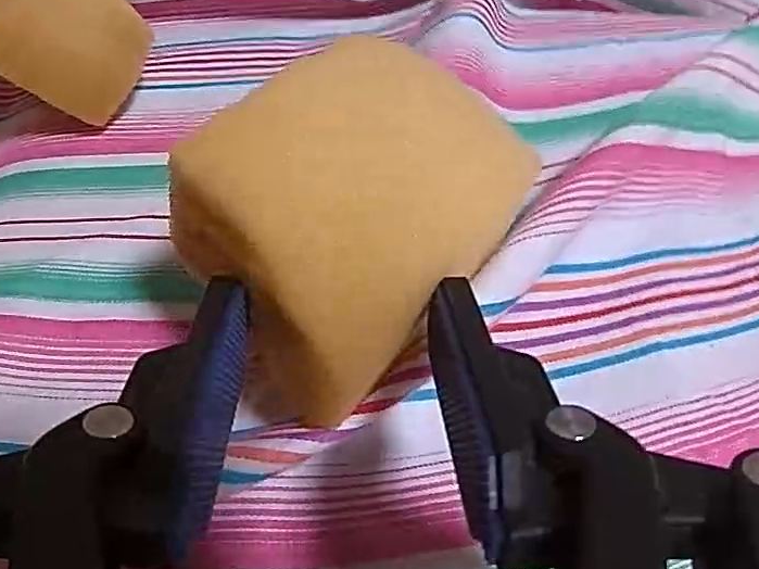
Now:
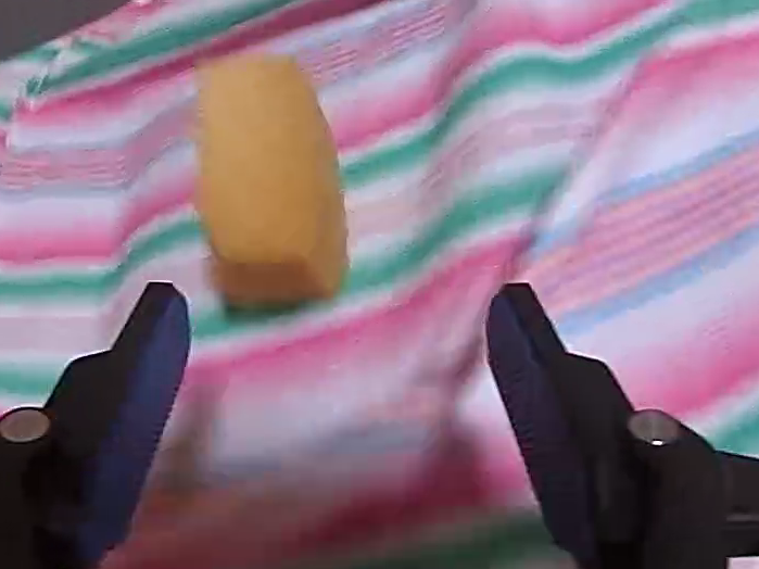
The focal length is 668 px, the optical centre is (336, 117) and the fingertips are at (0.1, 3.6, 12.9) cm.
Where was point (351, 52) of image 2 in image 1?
[285, 53]
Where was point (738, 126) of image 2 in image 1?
[671, 238]
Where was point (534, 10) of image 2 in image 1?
[486, 64]
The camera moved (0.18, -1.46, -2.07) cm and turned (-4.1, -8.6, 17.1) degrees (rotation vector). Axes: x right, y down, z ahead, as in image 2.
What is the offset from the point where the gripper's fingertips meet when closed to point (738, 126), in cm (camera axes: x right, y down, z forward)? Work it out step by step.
In image 1: (671, 238)
Lens distortion: too large to triangulate
Estimated depth ~ 19.0 cm
Right of the camera ~ 13.2 cm
Down from the camera ~ 0.3 cm
Offset = (right, down, depth) - fingertips = (13.2, 0.3, 19.0) - (0.1, 3.6, 12.9) = (13.1, -3.3, 6.1) cm
Would closing now pinch that exact spot? no
